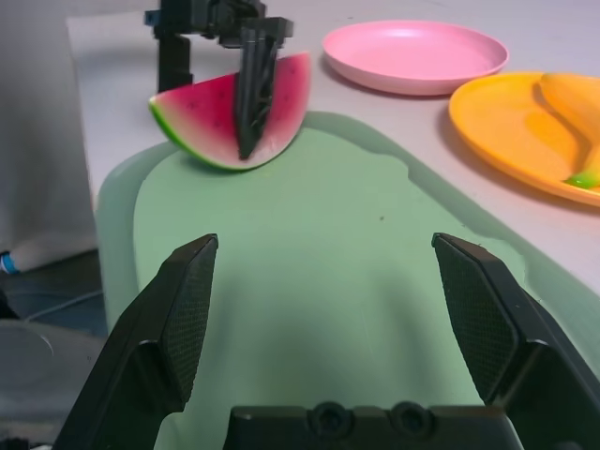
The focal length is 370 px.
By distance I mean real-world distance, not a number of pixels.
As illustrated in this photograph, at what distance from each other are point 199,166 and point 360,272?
14.1 cm

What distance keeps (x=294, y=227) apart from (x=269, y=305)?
2.20 inches

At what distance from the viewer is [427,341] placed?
16.6 cm

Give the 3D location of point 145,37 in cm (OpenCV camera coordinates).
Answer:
(-20.3, -25.4, 49.8)

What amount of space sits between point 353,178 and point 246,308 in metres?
0.122

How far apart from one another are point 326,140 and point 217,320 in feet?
0.558

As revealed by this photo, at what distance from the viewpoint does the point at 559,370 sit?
2.85 inches

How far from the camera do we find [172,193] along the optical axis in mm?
243

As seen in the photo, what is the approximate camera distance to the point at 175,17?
0.849 ft

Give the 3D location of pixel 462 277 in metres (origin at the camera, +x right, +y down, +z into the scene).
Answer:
(0.049, 0.015, 0.106)

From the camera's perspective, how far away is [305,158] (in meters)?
0.271

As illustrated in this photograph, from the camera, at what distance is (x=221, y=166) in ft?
0.816

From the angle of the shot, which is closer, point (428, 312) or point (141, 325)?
point (141, 325)

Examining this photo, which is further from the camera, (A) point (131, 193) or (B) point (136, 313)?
(A) point (131, 193)

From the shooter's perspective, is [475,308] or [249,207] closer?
[475,308]

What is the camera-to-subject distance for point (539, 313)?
0.083m

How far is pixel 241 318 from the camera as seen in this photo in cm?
17.7

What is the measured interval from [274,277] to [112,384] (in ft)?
0.419

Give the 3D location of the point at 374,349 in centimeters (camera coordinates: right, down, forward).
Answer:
(3.6, 5.6, 16.4)

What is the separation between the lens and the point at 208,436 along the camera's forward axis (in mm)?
139

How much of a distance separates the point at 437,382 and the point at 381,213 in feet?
0.346

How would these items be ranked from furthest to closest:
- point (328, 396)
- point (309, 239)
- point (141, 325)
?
point (309, 239) > point (328, 396) > point (141, 325)

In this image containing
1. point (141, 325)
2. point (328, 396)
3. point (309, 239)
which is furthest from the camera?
point (309, 239)
